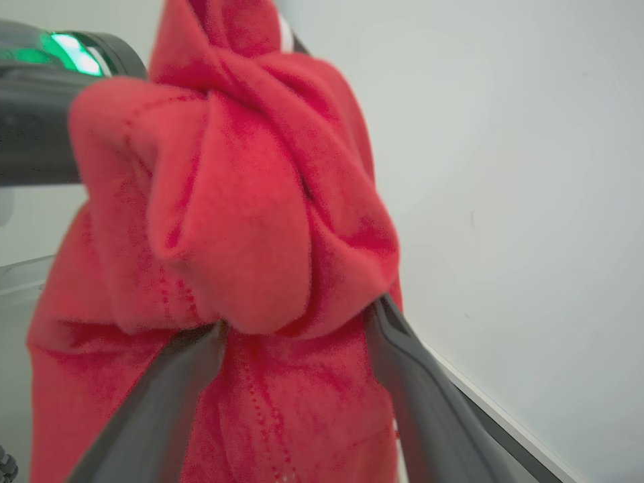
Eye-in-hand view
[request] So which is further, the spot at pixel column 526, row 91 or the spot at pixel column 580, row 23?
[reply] That would be the spot at pixel column 526, row 91.
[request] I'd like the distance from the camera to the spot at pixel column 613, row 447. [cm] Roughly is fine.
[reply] Around 48cm.
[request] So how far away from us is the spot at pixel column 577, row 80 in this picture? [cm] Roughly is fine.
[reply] Looks like 45cm.
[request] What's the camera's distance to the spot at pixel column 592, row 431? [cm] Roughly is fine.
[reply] It's roughly 50cm from the lens.
